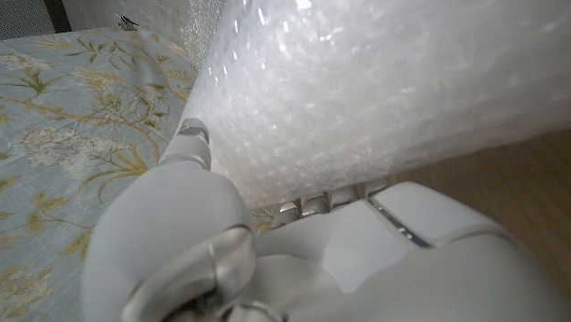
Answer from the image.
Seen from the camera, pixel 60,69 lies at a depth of 49.3 cm.
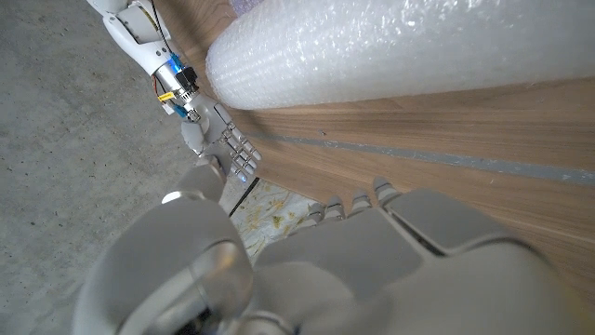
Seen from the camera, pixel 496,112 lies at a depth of 22.9 cm.
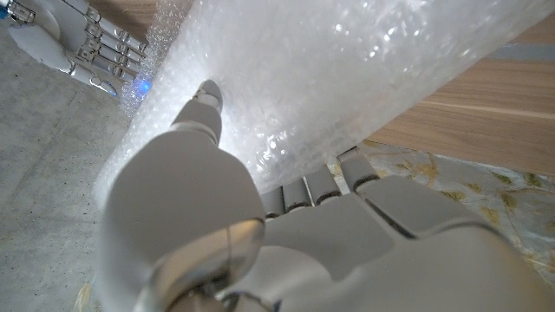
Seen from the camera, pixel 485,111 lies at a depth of 29.4 cm.
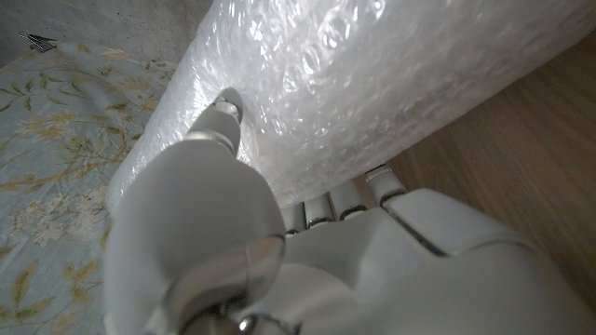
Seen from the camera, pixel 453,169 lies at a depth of 19.7 cm.
